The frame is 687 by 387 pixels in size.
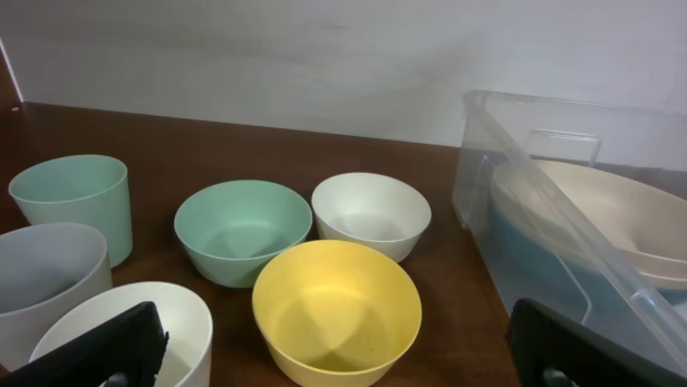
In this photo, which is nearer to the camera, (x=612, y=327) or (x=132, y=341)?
(x=132, y=341)

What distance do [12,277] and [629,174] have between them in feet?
2.071

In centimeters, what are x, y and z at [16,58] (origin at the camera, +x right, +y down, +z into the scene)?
(-52.8, -21.8, 57.3)

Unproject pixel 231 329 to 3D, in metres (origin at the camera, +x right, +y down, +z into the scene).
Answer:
(-0.087, 0.105, 0.279)

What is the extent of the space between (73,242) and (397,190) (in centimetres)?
29.2

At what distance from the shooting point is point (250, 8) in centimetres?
52.4

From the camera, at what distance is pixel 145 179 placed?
1.461 feet

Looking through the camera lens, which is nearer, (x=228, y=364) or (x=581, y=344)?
(x=581, y=344)

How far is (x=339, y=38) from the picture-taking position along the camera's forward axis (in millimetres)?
542

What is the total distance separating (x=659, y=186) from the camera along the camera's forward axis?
0.437 meters

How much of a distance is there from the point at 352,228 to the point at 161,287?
22.6 centimetres

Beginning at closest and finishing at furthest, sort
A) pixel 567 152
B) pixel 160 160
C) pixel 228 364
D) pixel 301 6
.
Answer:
pixel 228 364
pixel 567 152
pixel 160 160
pixel 301 6

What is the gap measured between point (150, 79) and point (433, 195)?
0.483 m

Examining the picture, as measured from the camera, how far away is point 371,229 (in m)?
0.401

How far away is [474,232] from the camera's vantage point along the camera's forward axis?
399 mm

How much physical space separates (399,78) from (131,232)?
43.1 cm

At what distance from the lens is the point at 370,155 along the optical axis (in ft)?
1.841

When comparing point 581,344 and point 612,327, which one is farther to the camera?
point 612,327

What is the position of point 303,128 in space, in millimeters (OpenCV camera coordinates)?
(-68, -110, 618)

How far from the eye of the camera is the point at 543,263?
25.7cm

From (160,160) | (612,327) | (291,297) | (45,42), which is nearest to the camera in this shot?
(612,327)

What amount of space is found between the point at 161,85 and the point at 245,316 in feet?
1.512

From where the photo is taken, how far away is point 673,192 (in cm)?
42.2
